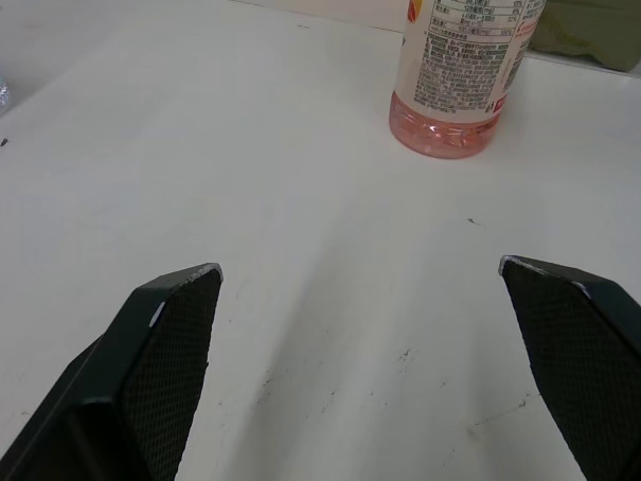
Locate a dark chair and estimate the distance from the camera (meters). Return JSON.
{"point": null, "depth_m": null}

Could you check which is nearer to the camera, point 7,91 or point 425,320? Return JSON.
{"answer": "point 425,320"}

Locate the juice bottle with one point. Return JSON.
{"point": [460, 70]}

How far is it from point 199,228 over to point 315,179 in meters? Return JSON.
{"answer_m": 0.064}

